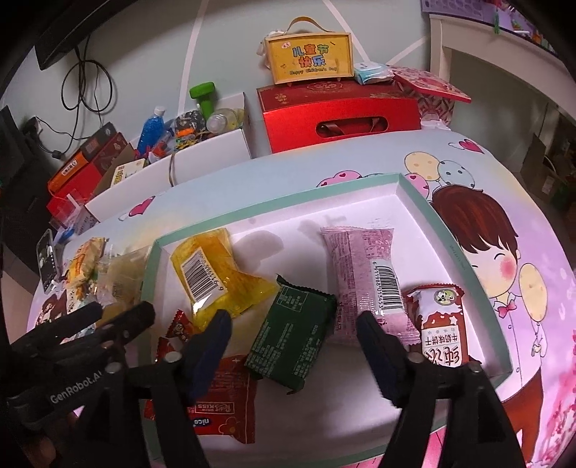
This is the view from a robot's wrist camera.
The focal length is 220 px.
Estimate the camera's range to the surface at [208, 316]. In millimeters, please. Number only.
150

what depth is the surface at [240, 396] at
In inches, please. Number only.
5.2

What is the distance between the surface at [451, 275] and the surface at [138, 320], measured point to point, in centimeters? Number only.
25.4

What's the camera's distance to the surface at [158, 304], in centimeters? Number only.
19.7

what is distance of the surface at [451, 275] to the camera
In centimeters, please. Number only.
16.6

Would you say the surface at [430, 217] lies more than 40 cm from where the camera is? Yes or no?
no

